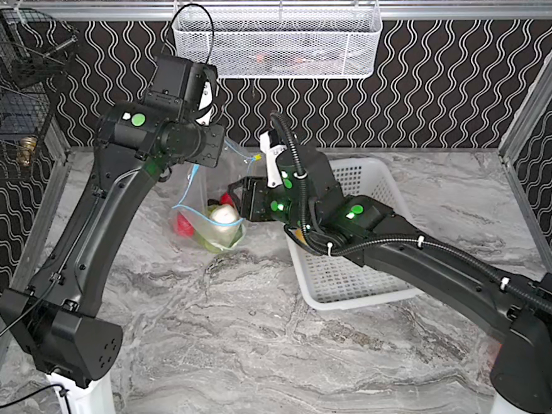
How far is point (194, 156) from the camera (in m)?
0.669
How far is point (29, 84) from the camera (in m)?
0.946
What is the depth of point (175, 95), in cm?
57.1
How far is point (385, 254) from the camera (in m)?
0.553
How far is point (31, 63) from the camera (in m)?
0.933
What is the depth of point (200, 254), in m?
1.043
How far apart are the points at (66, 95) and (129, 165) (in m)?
0.751
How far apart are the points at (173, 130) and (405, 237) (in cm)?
30.0
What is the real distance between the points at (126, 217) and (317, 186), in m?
0.239
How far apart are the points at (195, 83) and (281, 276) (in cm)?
52.3
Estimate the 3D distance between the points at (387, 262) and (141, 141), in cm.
31.9
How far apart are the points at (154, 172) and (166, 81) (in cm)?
12.0
